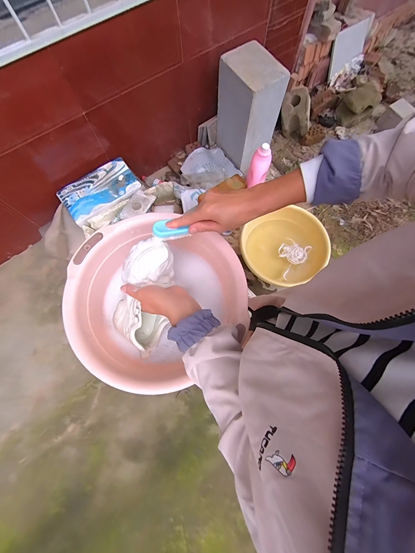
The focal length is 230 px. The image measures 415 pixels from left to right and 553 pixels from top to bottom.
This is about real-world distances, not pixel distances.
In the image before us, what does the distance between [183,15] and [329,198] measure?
52.61 inches

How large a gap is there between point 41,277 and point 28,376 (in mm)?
589

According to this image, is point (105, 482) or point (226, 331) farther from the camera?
point (105, 482)

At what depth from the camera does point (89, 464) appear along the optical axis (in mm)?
1119

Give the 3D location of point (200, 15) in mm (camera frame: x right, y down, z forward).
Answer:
(-33, -1259, 1111)

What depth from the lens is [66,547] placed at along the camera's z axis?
100.3 cm

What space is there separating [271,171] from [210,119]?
21.40 inches

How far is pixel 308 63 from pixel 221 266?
83.58 inches

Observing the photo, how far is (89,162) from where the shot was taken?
1378 millimetres

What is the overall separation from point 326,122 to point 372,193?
78.88 inches

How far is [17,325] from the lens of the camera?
1394mm

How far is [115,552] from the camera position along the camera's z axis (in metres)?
0.988

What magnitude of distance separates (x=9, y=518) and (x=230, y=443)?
4.737 ft

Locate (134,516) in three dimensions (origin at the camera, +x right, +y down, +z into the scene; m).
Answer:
(-0.325, 1.072, 1.031)

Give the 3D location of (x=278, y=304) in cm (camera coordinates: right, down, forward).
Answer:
(14.7, 5.8, 48.2)

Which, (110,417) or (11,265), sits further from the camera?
(11,265)

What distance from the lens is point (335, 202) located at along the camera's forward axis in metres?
0.367

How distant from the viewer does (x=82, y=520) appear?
103.5cm

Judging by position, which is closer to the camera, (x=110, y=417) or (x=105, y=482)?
(x=105, y=482)

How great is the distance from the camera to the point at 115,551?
98.9 cm

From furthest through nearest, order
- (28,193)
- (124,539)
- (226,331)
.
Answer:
(28,193)
(124,539)
(226,331)

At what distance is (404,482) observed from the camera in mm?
136

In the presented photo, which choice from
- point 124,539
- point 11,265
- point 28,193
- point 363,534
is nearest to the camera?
point 363,534
